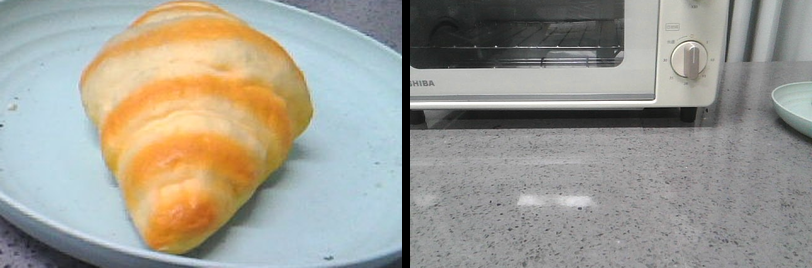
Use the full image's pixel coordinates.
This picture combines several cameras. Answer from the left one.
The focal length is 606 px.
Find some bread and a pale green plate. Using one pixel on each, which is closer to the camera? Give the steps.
Bread: at (197, 113), depth ≈ 19.0 cm
Pale green plate: at (19, 139), depth ≈ 23.1 cm
Comparison: 19.0 < 23.1
Closer to the camera: bread
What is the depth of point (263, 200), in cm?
21.8
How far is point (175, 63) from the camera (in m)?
0.20
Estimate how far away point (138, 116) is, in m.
0.20
